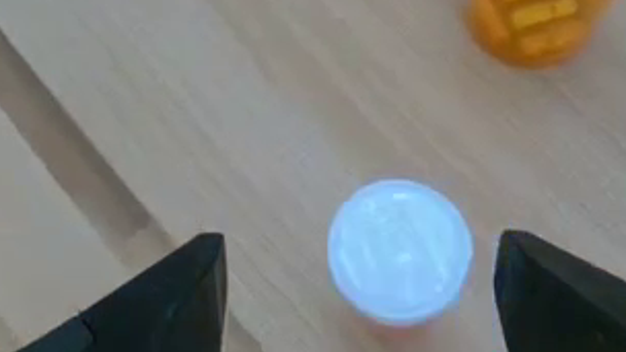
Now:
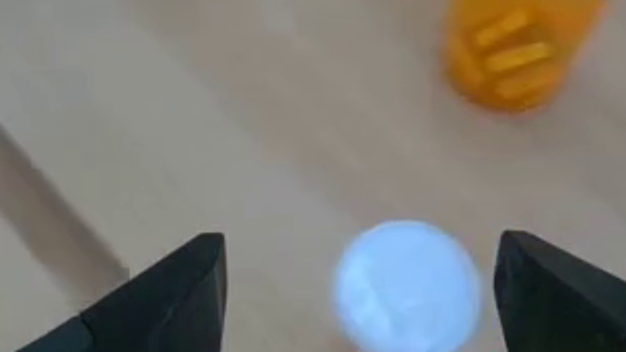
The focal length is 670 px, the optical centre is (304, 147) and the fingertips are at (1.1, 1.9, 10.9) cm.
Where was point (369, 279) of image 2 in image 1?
[364, 237]
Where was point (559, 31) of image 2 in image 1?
out of view
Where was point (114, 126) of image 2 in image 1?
[139, 71]
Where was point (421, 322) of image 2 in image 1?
[415, 276]
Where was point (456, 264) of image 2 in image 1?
[449, 219]
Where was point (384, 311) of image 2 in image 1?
[379, 268]
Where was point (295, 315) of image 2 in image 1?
[300, 263]
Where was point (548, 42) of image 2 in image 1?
out of view
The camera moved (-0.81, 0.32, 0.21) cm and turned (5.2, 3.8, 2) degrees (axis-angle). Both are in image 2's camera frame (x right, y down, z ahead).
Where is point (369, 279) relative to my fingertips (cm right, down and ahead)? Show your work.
Same point in image 1: (364, 237)
Lens distortion: small
With the camera's turn undone = (364, 237) rotated by (-5.2, -3.8, -2) degrees = (324, 298)
Parallax in x = 324 - 369 = -45 px
Pixels from centre = 324 - 304 = 20 px
Depth = (focal length * move right - pixels from centre * move ahead) / parallax = (670 * (-0.81) - 20 * 0.21) / (-45) = (-542.7 - 4.2) / (-45) = -546.9 / (-45) = 12.2 cm
Right of the camera = (x - centre x) * depth / focal length = (369 - 304) * 12.2 / 670 = 1.2 cm
Down from the camera = (y - centre y) * depth / focal length = (279 - 147) * 12.2 / 670 = 2.4 cm
From the fingertips = (right, down, depth) - fingertips = (1.2, 2.4, 12.2) - (1.1, 1.9, 10.9) = (0.1, 0.5, 1.3) cm
Between the fingers? maybe
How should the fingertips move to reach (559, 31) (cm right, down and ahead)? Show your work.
Same point in image 1: out of view, so can't triangulate
Depth by eye ~ 16.2 cm
Right of the camera = (x - centre x) * depth / focal length = (559 - 304) * 16.2 / 670 = 6.2 cm
Down from the camera = (y - centre y) * depth / focal length = (31 - 147) * 16.2 / 670 = -2.8 cm
From the fingertips = (right, down, depth) - fingertips = (6.2, -2.8, 16.2) - (1.1, 1.9, 10.9) = (5.1, -4.7, 5.3) cm
Between the fingers? no
